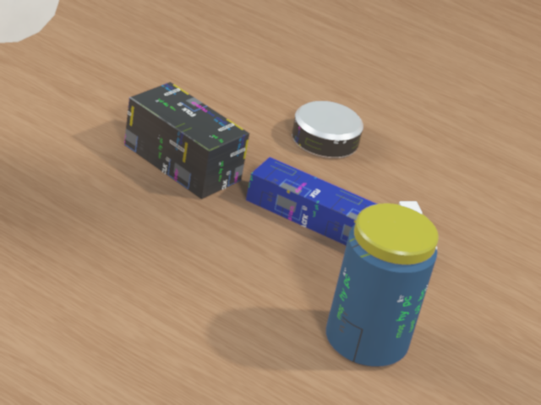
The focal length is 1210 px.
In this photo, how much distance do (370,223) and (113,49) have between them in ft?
2.002

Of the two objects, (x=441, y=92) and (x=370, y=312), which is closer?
(x=370, y=312)

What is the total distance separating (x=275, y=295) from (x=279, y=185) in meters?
0.150

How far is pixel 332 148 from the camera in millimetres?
1470

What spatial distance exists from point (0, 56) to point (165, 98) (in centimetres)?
27.6

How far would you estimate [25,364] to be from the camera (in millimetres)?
1120

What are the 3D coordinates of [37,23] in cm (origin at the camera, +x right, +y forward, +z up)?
(-23.0, 119.7, 17.7)

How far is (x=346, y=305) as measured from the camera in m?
1.162

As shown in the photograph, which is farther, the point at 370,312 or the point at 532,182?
the point at 532,182

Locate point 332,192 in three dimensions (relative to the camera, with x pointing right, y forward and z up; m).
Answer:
(0.069, 1.356, 0.011)

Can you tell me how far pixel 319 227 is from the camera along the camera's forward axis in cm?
135.1

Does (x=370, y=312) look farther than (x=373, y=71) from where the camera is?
No

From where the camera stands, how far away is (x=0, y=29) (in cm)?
118.5

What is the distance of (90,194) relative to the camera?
1.347 m

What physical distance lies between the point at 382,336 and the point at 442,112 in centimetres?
53.6

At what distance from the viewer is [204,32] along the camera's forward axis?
5.563 feet

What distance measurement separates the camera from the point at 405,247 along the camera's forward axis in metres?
1.114
